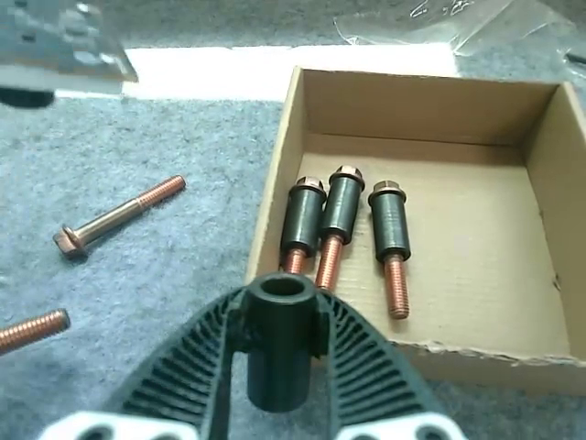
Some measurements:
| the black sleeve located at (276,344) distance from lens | 4 inches |
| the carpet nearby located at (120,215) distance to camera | 9 inches |
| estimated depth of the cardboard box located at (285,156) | 8 inches |
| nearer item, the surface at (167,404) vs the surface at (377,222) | the surface at (167,404) |
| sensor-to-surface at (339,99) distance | 10 inches |
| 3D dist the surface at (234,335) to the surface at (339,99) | 7 inches |
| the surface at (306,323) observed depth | 5 inches |
